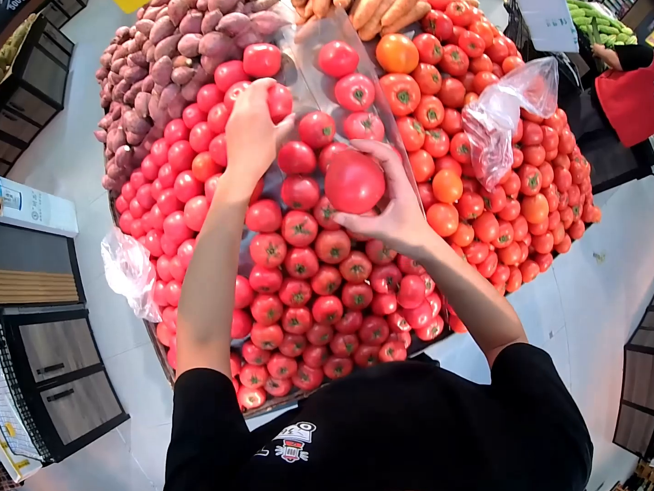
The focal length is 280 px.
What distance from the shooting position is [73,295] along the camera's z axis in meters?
1.335

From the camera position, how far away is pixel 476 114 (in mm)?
443

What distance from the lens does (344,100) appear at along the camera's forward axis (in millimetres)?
439

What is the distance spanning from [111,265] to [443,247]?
2.459ft

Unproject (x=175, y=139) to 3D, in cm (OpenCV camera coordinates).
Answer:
(-33.6, -24.4, 53.6)

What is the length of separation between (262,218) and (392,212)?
0.251 metres

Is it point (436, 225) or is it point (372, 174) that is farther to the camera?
point (436, 225)

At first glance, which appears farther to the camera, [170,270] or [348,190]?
[170,270]

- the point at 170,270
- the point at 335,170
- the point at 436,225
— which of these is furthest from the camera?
the point at 170,270

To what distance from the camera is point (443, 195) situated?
50.0 centimetres

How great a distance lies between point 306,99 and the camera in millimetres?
467

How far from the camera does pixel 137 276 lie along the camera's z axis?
1.728 ft

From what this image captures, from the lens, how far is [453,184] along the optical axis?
488 millimetres

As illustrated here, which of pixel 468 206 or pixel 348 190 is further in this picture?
pixel 468 206

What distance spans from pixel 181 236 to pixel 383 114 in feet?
1.544

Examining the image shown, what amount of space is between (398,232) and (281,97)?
267mm

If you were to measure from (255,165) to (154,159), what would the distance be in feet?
1.255

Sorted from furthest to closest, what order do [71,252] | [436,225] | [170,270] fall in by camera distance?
[71,252] > [170,270] > [436,225]

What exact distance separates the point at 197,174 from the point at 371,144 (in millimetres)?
375

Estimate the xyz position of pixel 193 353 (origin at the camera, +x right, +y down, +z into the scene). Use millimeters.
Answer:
(-172, 141, 317)

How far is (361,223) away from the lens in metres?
0.314

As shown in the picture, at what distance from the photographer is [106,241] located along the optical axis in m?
0.590

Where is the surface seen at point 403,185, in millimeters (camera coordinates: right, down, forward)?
(87, -67, 303)
